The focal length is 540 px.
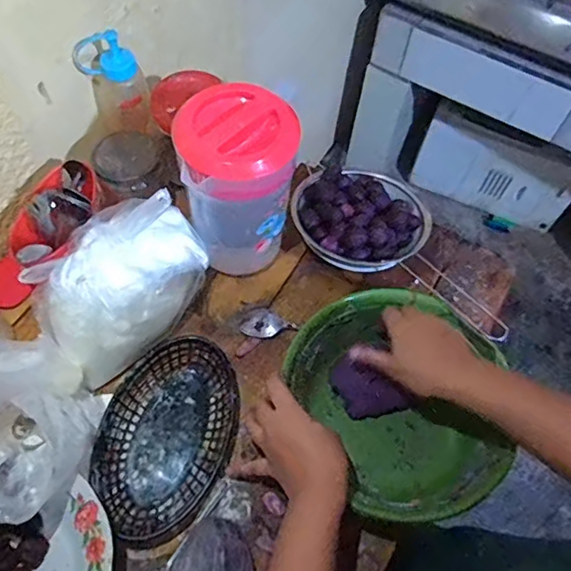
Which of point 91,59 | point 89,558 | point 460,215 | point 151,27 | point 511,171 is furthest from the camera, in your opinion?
point 460,215

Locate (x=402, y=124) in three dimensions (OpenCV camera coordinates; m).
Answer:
(0.356, -0.491, 1.648)

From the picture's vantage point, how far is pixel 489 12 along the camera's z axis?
126.0 centimetres

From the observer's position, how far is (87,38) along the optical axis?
2.130 feet

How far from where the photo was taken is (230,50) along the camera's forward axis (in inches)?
36.77

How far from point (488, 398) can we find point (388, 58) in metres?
1.162

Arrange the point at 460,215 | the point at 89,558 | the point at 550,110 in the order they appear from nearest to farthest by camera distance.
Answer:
the point at 89,558 → the point at 550,110 → the point at 460,215

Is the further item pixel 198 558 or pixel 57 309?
pixel 57 309

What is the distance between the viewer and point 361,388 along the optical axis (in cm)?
63.1

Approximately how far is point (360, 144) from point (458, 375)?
1.401m

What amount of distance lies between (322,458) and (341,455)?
0.79 inches

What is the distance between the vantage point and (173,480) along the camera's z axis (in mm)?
596

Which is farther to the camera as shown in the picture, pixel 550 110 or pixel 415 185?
pixel 415 185

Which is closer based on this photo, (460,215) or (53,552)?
(53,552)

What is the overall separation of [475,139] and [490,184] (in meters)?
0.174

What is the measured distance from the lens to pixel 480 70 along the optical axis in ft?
4.231

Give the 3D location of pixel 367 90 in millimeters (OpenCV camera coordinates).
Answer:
(246, -586, 1614)

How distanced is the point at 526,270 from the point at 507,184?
0.891 ft

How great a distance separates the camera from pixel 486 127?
156.0cm

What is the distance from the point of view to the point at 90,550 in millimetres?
488

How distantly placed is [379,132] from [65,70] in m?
1.239

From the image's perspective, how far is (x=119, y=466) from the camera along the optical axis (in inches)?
23.25

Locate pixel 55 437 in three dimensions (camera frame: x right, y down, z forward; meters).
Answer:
(-0.209, 0.137, 0.491)
